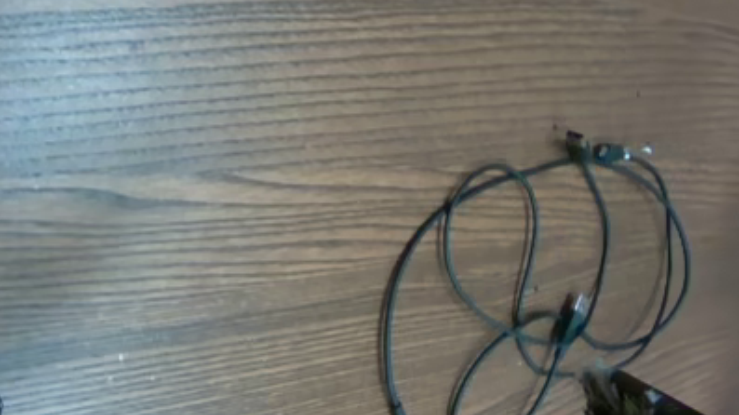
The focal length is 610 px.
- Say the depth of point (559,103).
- I'd estimate 0.441 m.
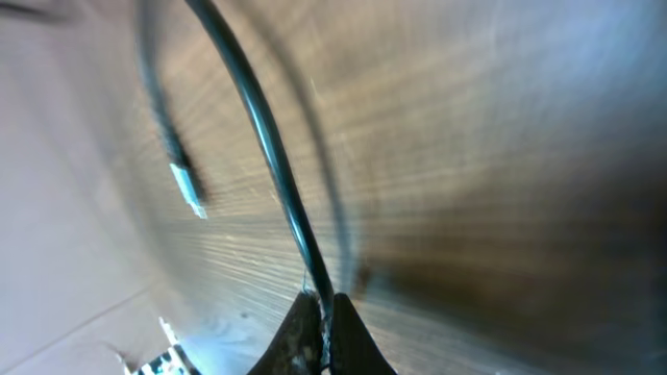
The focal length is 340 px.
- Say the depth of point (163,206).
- I'd estimate 0.262 m.
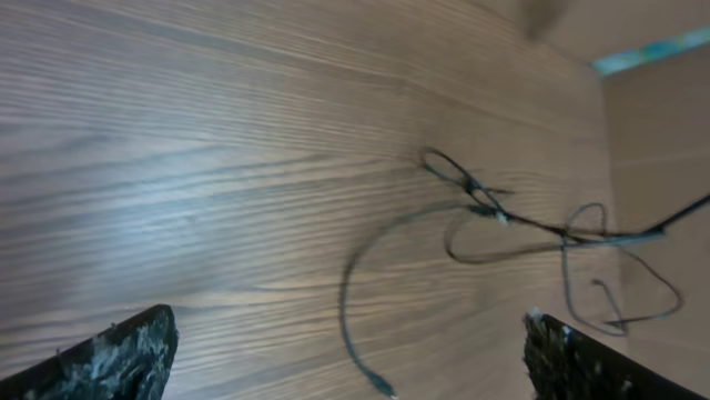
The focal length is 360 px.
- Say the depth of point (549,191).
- I'd estimate 0.635 m.
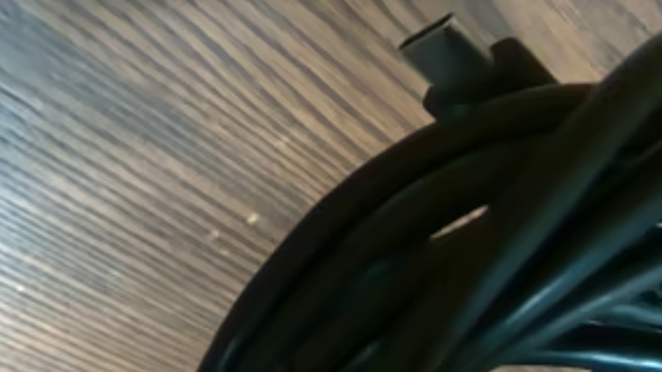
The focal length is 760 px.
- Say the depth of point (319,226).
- I'd estimate 0.082 m.
